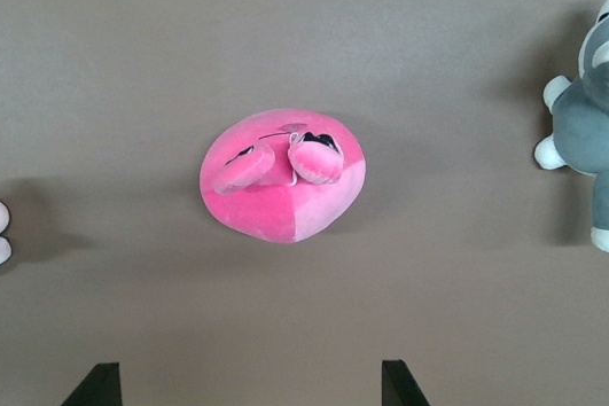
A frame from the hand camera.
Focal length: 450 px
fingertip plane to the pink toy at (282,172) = 269 millimeters
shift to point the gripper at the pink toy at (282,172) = 15 millimeters to the right; 63 millimeters up
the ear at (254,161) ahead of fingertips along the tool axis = 227 millimeters
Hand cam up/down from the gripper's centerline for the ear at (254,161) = up
